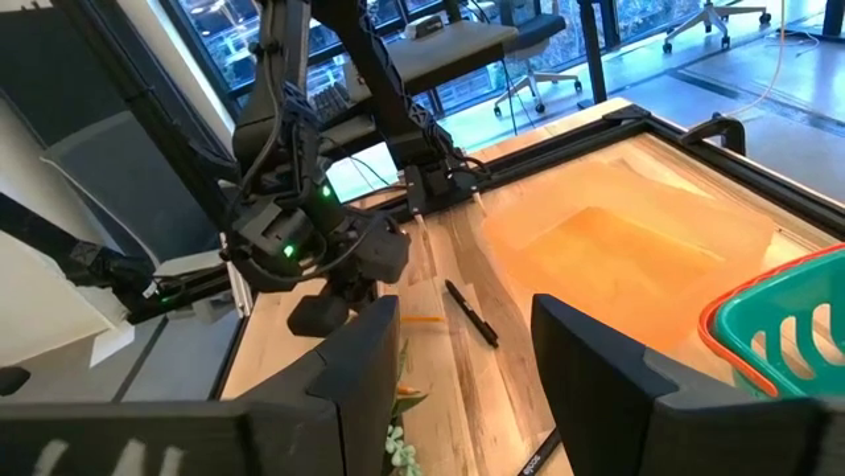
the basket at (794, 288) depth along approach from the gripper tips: 184 mm.
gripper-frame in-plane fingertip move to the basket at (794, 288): 256 mm to the right and 88 mm down.
